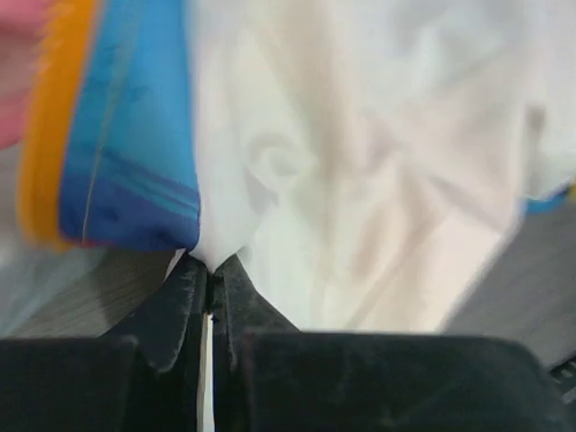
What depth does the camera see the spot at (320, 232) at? 0.234 m
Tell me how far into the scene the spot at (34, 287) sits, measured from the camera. 0.229 m
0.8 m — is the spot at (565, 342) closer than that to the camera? yes
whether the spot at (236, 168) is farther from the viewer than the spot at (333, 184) no
